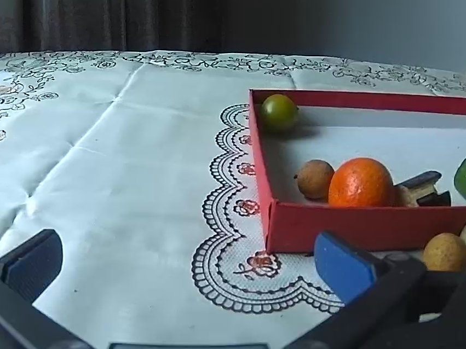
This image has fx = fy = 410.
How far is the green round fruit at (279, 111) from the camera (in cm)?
35.7
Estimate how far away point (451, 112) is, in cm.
36.1
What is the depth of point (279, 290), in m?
0.20
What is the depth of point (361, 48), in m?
1.12
